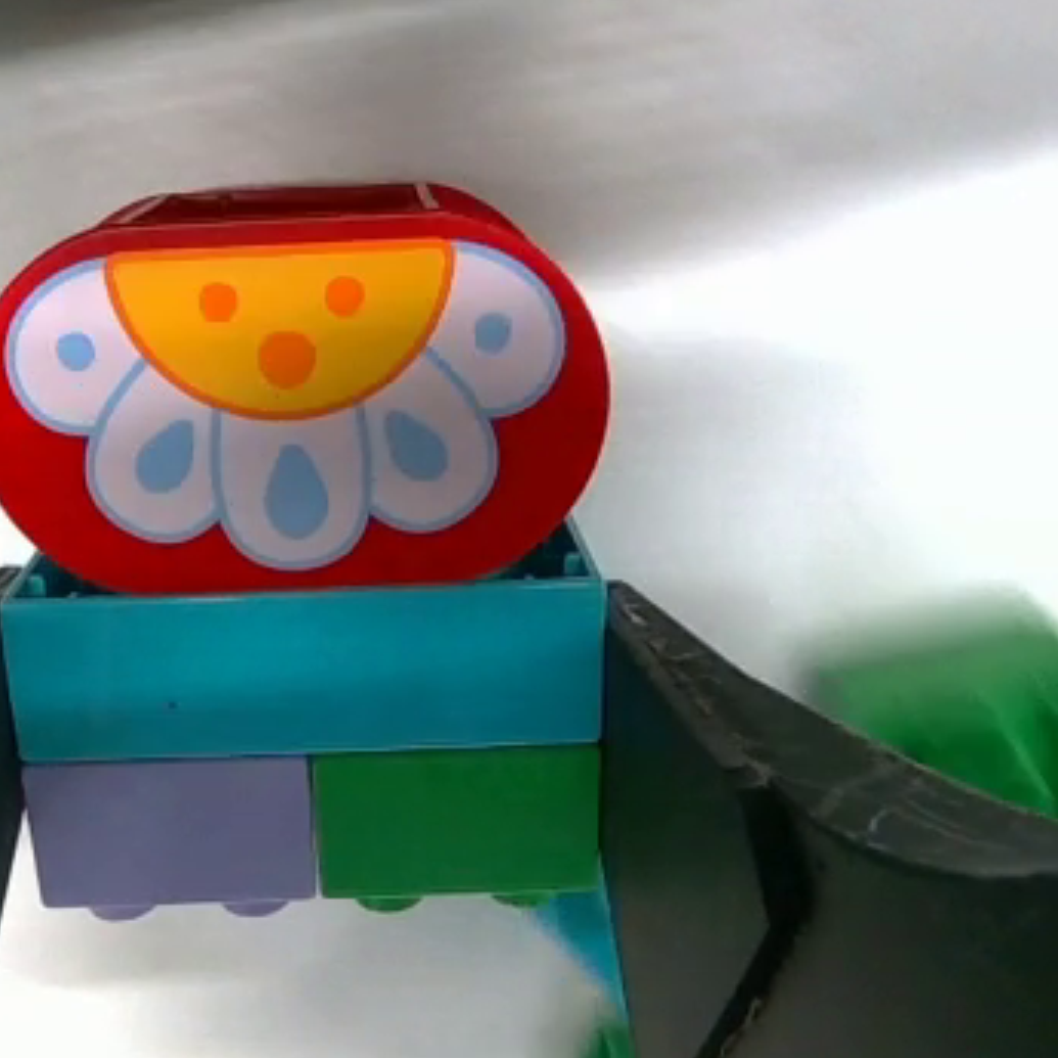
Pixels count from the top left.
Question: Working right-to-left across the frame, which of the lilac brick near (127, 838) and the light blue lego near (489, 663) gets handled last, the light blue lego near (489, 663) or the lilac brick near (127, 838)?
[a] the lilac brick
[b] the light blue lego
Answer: a

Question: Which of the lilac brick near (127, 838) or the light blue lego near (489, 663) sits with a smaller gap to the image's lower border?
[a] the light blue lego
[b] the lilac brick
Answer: b

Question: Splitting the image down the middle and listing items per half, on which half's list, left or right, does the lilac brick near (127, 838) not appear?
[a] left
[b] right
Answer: b

